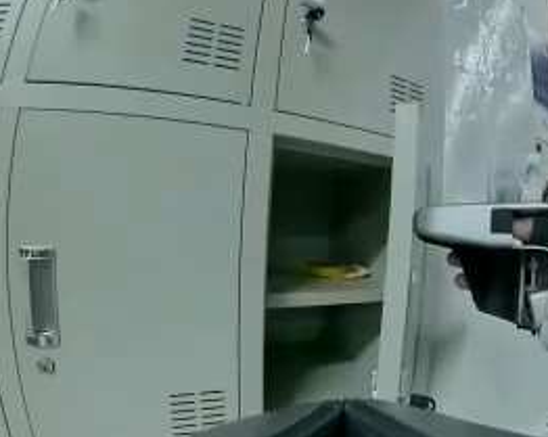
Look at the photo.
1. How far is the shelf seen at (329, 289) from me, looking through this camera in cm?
50.8
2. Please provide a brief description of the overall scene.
The photo shows a bank of pale grey lockers with ventilation slots, and a lower compartment stands open with an item on its inner shelf. At the right, a hand is beside a grey and black device, near some clear plastic sheeting.
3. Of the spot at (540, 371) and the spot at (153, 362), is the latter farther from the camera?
no
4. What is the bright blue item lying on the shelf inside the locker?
The item on the shelf is yellow rather than bright blue, and its exact identity is unclear.
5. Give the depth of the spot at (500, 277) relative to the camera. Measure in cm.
22.1
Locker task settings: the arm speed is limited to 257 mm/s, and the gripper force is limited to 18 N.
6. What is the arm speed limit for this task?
257 mm/s
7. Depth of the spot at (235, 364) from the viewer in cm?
37.1
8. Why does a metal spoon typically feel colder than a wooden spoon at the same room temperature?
Metal conducts heat away from the skin more quickly than wood does.
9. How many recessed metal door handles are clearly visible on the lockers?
One
